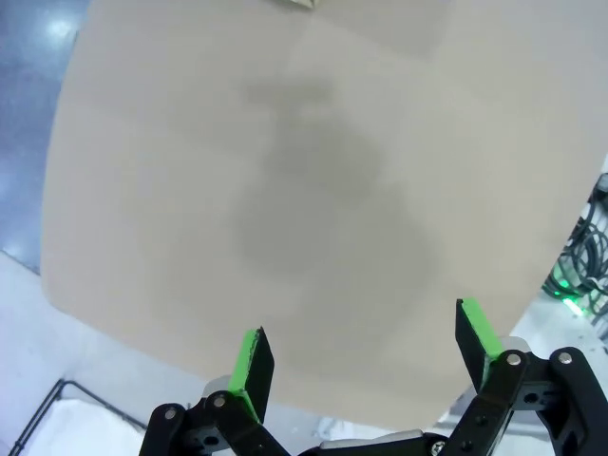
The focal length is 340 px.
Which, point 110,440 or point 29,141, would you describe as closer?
point 29,141

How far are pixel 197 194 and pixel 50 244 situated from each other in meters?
0.222

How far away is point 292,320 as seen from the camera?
1.232 ft

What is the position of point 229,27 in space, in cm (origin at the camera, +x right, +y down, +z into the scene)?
(-6.8, -18.6, 26.8)

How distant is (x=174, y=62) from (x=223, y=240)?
0.601 ft

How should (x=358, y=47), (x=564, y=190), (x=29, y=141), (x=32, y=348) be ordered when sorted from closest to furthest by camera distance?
1. (x=358, y=47)
2. (x=564, y=190)
3. (x=29, y=141)
4. (x=32, y=348)

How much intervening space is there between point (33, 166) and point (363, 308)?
5.351 ft

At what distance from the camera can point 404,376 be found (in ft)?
1.335

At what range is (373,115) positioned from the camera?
0.972ft

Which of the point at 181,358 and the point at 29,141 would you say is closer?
the point at 181,358

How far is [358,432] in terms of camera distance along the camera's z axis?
4.626ft

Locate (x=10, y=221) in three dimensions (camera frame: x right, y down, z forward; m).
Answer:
(-1.553, -0.062, 1.342)

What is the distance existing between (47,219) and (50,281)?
0.091 metres

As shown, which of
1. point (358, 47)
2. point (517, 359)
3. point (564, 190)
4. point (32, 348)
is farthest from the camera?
point (32, 348)

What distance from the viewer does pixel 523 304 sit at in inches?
14.44

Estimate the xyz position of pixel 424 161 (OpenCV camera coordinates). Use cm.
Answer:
(11.3, -6.8, 31.0)

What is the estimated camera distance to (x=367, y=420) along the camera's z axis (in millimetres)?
439

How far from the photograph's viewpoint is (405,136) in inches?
11.88

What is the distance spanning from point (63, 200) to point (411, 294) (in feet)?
1.351

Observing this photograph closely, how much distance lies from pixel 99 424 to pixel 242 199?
222.8cm

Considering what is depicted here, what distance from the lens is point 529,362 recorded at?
8.2 cm

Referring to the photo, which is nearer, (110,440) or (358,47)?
(358,47)

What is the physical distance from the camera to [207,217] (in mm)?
334
